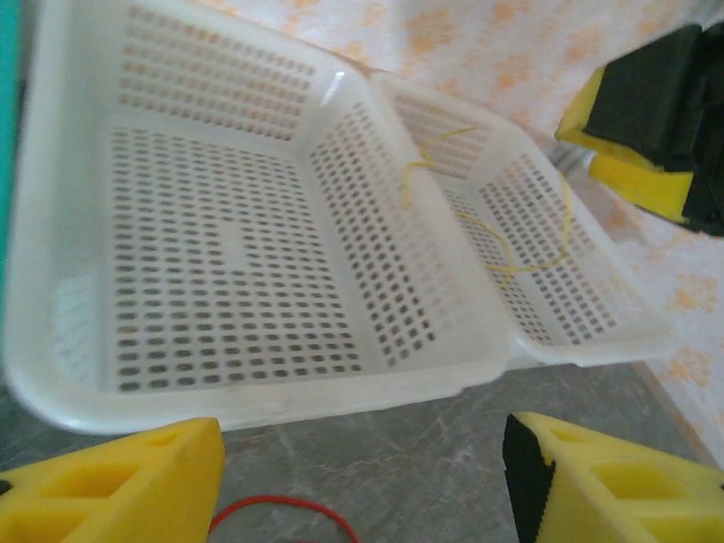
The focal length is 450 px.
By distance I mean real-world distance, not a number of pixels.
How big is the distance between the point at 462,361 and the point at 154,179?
0.28 m

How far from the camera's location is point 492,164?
610mm

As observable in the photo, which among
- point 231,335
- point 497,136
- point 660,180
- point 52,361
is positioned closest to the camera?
point 52,361

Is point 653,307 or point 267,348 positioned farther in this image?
point 653,307

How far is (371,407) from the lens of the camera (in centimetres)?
21.1

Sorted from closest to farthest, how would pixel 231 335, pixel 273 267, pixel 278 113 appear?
pixel 231 335, pixel 273 267, pixel 278 113

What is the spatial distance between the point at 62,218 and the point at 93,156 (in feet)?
0.46

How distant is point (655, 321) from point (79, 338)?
0.49 metres

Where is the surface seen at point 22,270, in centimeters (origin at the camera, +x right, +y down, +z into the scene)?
(-12.8, -0.1, 16.8)

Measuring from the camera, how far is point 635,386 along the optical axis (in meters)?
0.55

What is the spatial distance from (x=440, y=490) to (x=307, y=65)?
1.272 feet

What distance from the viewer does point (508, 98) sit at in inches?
23.00

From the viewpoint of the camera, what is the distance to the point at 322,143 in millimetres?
459

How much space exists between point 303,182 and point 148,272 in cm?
19.4

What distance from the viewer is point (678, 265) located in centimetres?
59.2

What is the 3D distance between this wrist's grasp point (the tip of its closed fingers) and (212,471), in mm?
31

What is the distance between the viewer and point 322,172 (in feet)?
1.48

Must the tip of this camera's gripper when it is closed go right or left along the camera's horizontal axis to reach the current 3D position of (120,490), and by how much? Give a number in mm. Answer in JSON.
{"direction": "left", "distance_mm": 35}

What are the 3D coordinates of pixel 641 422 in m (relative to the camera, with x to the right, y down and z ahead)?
(0.326, 0.171, 0.503)

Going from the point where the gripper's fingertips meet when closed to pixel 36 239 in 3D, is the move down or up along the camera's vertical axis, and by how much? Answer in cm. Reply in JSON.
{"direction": "up", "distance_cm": 4.8}

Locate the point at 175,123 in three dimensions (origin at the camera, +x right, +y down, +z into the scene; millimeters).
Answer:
(-167, -137, 408)

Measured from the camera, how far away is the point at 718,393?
0.55 meters

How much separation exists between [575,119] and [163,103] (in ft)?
1.12

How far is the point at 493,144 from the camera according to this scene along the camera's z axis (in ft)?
1.96

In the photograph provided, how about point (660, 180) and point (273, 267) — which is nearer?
point (660, 180)

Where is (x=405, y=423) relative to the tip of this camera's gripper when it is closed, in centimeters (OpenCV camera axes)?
(3.7, 8.2, 25.0)

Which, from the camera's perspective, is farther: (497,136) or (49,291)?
(497,136)
